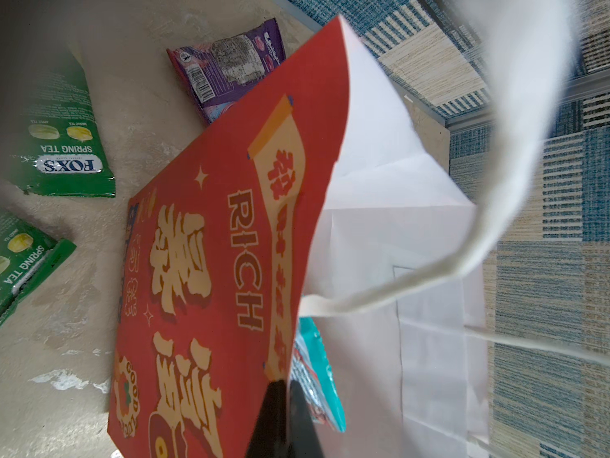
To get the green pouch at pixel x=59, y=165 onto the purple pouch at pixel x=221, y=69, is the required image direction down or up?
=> Up.
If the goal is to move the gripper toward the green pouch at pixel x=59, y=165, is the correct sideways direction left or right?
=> Left.
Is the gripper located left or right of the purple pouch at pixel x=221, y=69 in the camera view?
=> Right.
